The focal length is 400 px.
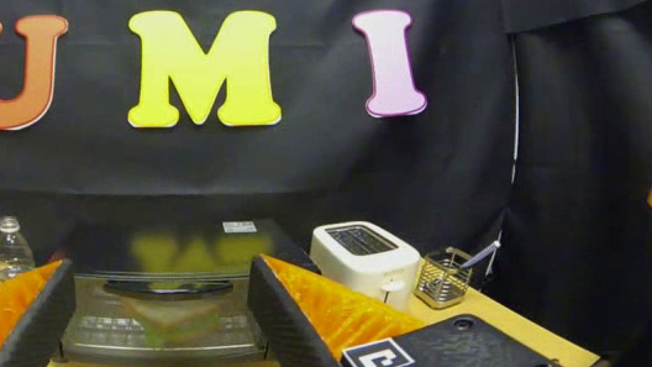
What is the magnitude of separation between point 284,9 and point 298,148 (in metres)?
0.362

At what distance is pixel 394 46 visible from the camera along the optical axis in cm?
90.8

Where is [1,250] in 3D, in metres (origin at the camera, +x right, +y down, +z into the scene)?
(-0.421, 0.137, 0.407)

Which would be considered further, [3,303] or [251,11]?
[251,11]

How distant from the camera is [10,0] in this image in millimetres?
557

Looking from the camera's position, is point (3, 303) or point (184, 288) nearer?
point (3, 303)

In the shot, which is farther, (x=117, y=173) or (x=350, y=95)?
(x=350, y=95)

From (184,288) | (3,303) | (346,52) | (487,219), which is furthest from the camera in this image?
(487,219)

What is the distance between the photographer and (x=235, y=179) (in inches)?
32.65

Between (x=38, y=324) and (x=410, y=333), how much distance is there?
0.105m

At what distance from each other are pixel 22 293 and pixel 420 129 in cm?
94.4

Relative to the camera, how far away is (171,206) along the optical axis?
2.586ft

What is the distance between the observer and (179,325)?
0.420 metres

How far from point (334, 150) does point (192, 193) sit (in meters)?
0.330

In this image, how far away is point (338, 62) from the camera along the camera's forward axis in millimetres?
875

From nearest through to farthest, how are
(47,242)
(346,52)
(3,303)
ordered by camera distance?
(3,303), (47,242), (346,52)

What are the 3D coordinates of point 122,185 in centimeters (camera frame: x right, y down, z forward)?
(-41.3, 1.8, 74.1)

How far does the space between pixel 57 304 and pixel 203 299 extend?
12.26 inches

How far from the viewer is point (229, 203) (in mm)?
831

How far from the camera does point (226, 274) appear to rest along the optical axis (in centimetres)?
41.1

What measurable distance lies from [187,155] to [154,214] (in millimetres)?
161

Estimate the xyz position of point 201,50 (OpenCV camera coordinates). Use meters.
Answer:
(-0.257, -0.323, 0.765)

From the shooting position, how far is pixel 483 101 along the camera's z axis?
38.33 inches
